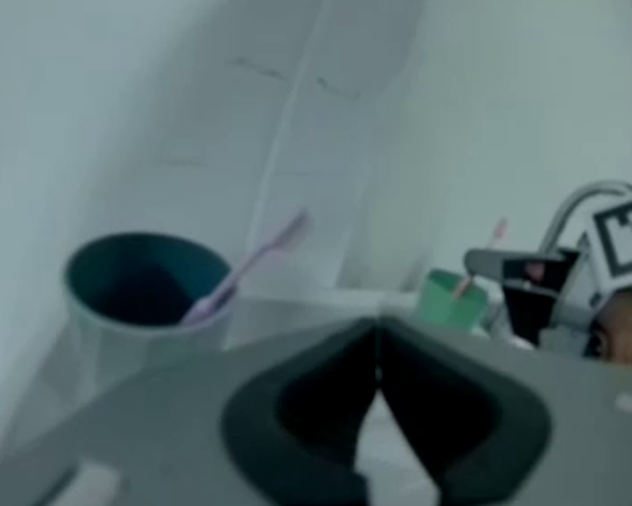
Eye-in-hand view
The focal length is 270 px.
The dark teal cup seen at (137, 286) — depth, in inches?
6.2 in
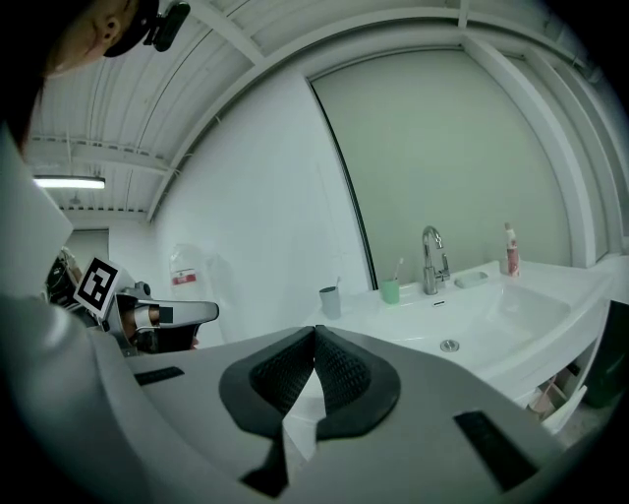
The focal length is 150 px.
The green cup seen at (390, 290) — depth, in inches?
20.2 in
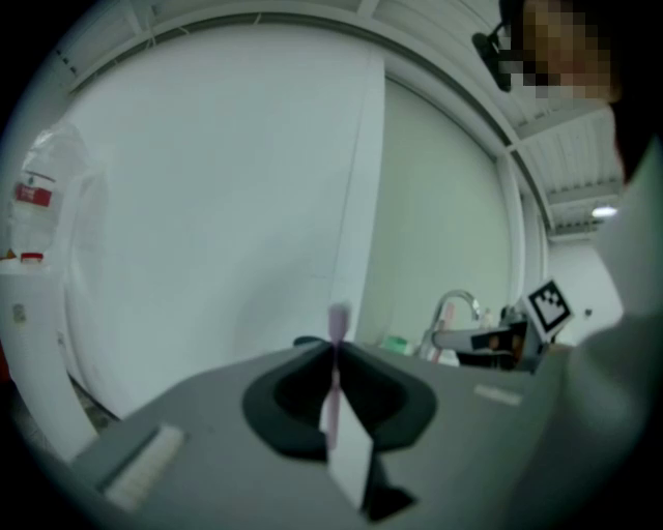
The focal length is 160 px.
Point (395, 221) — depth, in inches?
24.7 in
